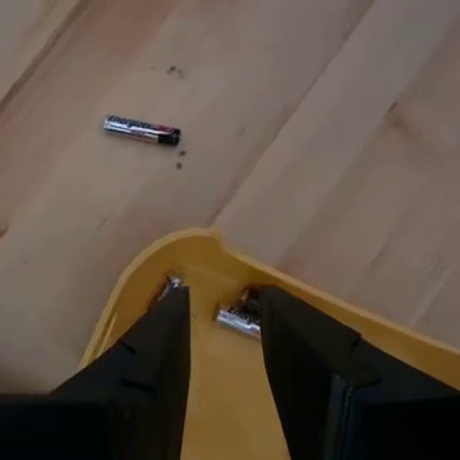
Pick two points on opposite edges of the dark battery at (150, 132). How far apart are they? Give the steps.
Real size ≈ 4.4 cm
Edges: (103, 123), (180, 138)
Size in the image = √((180 − 103)² + (138 − 123)²) = 78 px
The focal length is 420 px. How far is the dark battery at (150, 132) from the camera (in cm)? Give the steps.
Distance = focal length × real size ÷ size in the image = 420 × 4.4 ÷ 78 = 23.7 cm
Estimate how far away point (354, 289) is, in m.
0.250
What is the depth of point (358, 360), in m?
0.065
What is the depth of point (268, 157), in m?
0.245
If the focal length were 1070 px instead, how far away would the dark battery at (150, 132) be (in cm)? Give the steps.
Distance = focal length × real size ÷ size in the image = 1070 × 4.4 ÷ 78 = 60.4 cm
